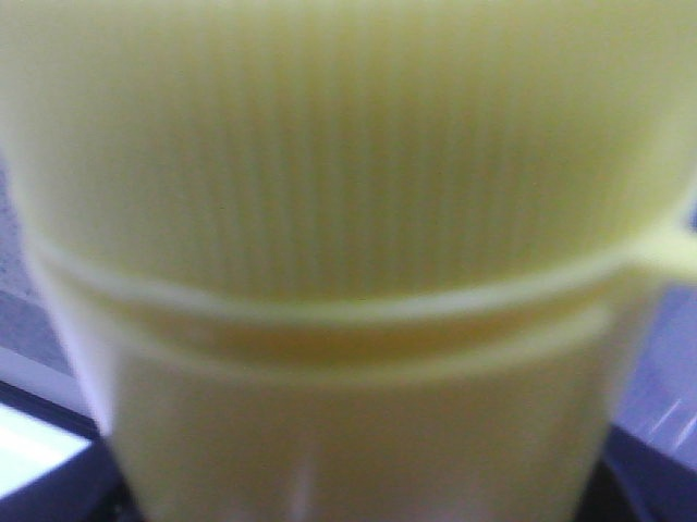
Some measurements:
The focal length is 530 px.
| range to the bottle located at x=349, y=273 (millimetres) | 157 |
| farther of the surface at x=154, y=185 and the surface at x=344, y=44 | surface at x=154, y=185 |
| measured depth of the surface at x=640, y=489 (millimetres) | 80 |
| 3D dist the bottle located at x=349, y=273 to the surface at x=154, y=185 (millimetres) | 60 |
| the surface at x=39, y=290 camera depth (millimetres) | 260 |
